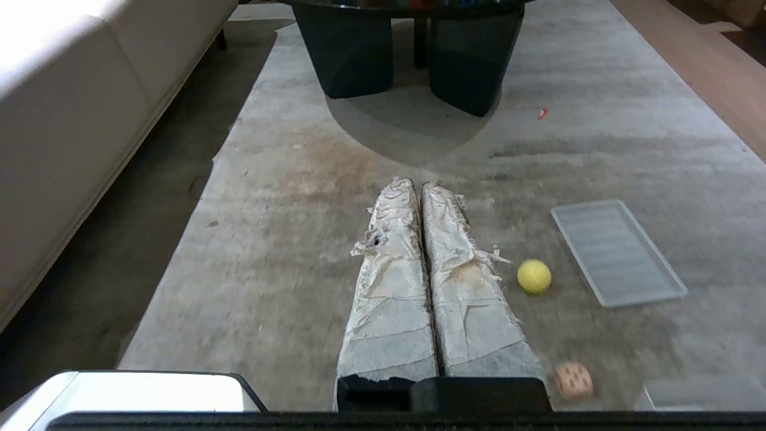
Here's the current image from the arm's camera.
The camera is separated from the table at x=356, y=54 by 121.1 cm.
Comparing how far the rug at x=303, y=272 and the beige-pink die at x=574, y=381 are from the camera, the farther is the rug.
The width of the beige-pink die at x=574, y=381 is 5.7 cm.
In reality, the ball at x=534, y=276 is 6.7 cm wide.
